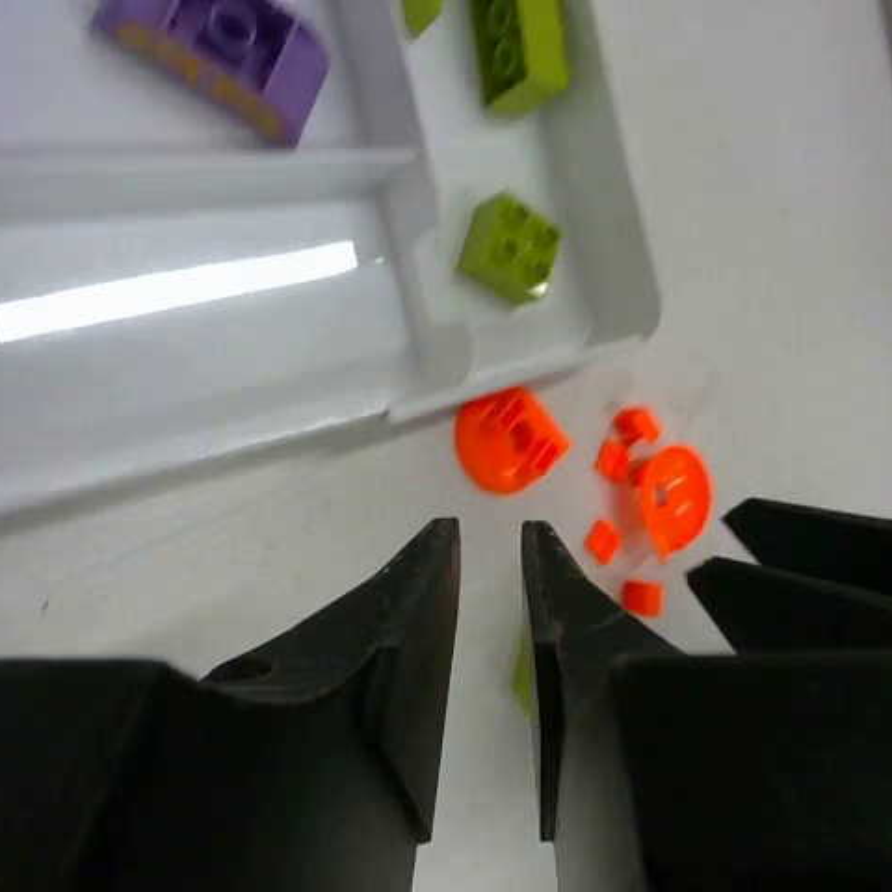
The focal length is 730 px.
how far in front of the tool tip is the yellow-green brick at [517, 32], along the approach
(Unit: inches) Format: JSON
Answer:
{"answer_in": 8.8}
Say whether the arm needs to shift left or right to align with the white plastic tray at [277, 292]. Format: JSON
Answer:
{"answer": "left"}
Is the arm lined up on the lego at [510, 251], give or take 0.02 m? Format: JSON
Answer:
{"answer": false}
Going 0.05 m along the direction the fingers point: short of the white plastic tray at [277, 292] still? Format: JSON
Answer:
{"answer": true}
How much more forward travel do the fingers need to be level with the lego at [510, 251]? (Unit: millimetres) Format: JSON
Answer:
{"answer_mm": 155}
